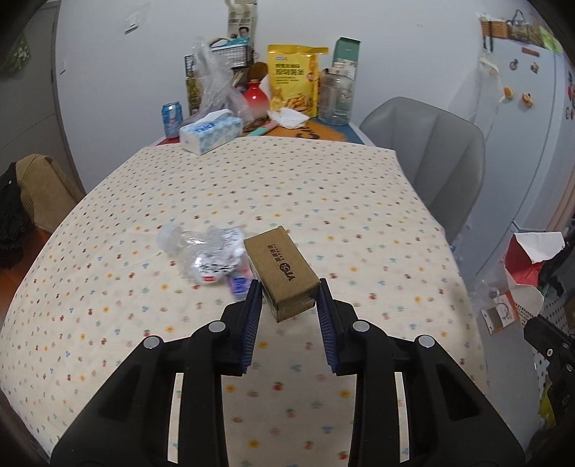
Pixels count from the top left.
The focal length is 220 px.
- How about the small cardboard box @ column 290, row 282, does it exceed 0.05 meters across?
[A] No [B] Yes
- A
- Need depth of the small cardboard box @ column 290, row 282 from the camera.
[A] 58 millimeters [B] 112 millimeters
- B
